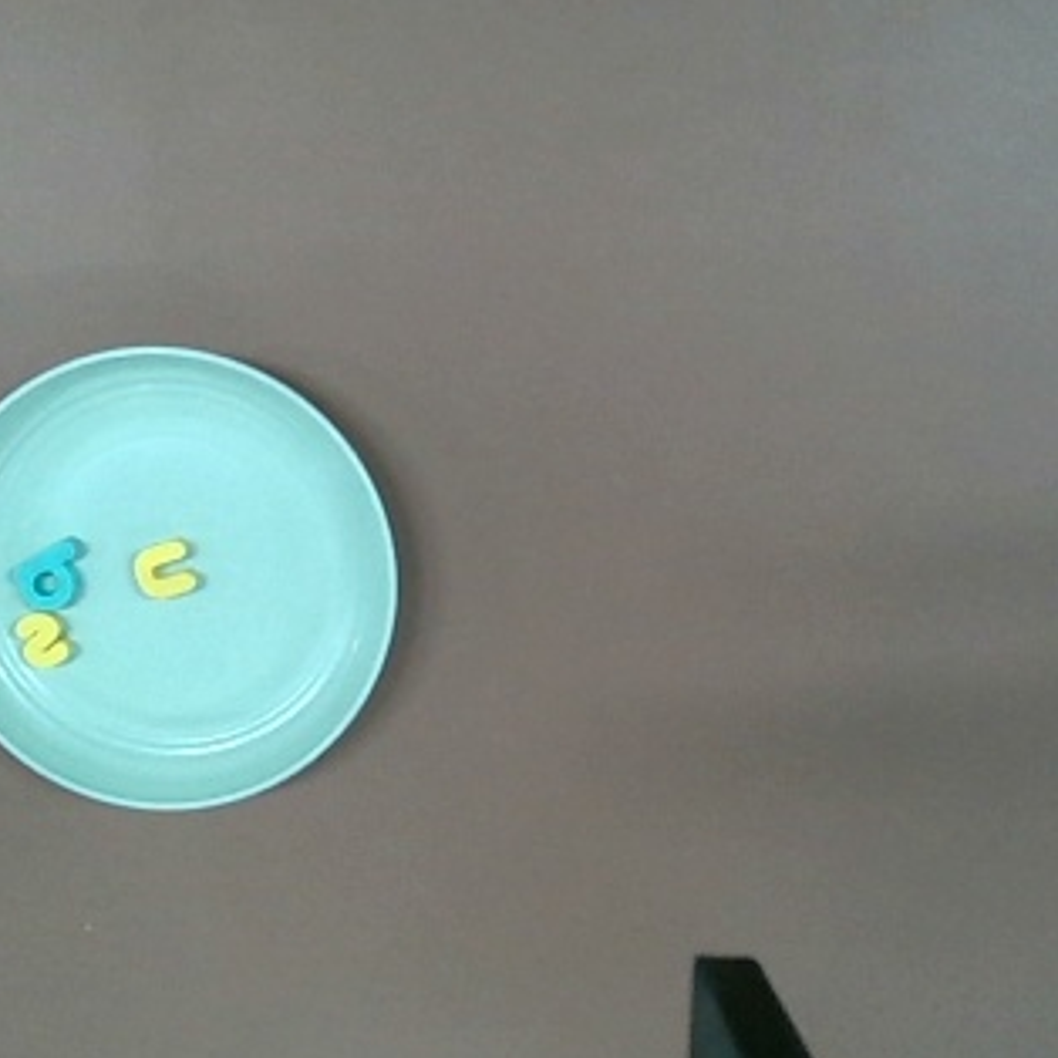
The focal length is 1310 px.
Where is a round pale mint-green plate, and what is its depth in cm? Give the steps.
Location: (190, 699)
Edges: (161, 348), (161, 806)
Span in pixels = 806 - 348 = 458 px
True span ≈ 19.8 cm
Depth = focal length * true span / span in pixels = 1310 * 19.8 / 458 = 56.6 cm
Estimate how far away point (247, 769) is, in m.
0.57
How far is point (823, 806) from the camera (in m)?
0.58
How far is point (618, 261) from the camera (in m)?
0.54
